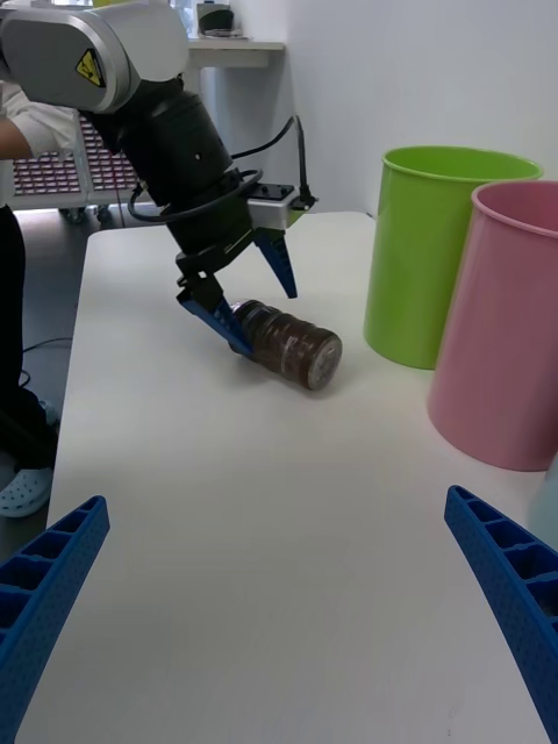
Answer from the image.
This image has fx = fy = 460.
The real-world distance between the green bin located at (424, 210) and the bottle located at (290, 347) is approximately 180 mm.
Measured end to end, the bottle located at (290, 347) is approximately 105 mm.
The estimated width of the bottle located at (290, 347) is 60 mm.
